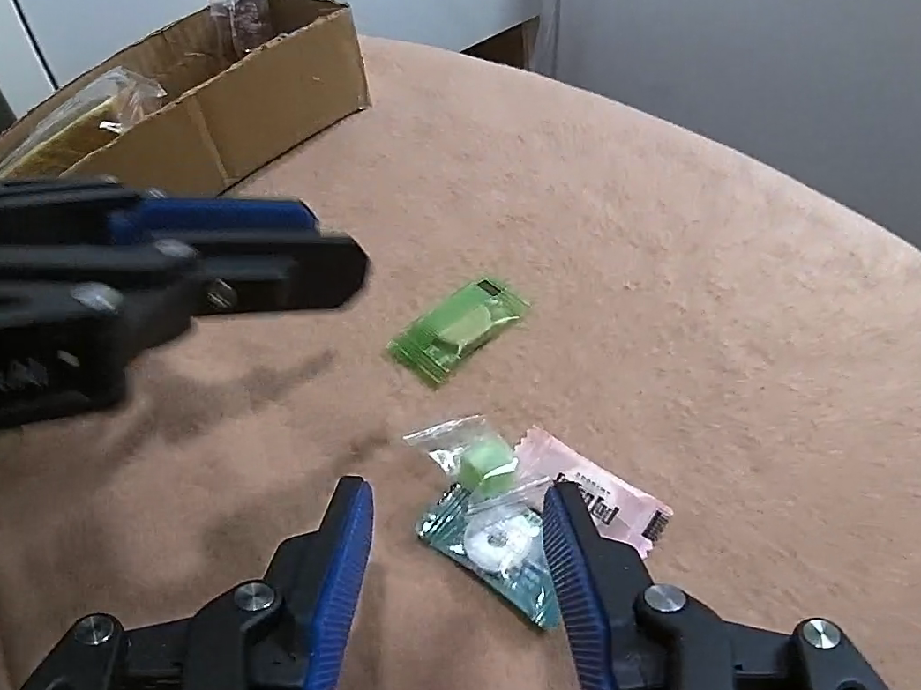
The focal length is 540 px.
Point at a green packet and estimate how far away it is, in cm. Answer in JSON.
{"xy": [483, 307], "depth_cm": 18.8}
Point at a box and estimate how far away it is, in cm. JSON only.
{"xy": [224, 120], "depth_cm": 22.8}
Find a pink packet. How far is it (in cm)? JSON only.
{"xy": [625, 514], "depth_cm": 14.1}
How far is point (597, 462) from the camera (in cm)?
15.3
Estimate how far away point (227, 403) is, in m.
0.179
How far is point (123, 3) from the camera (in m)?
0.304
